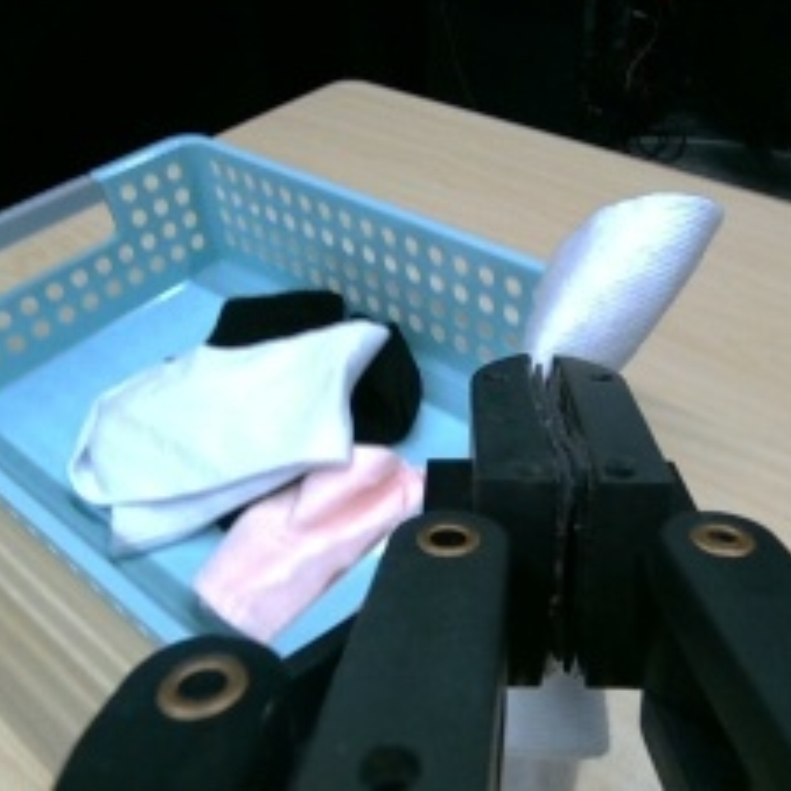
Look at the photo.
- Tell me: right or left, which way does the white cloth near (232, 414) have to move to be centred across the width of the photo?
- right
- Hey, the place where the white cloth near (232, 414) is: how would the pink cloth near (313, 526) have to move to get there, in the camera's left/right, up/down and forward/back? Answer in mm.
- left by 40mm, up by 44mm, forward by 23mm
